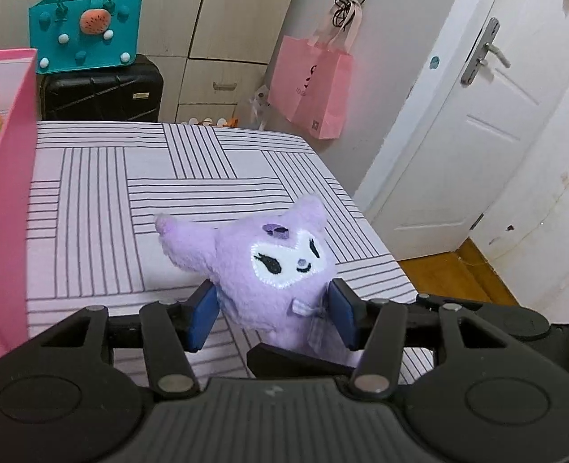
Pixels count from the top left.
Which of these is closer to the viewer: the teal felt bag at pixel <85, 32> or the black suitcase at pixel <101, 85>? the teal felt bag
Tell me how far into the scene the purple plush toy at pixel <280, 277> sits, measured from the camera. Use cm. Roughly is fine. 16 cm
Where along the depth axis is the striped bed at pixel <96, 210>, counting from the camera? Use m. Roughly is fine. 0.27 m
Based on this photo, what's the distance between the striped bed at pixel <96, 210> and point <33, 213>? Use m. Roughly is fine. 0.06 m
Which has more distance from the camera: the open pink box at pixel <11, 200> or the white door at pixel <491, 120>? the white door
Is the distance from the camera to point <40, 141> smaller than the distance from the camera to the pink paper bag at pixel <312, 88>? yes
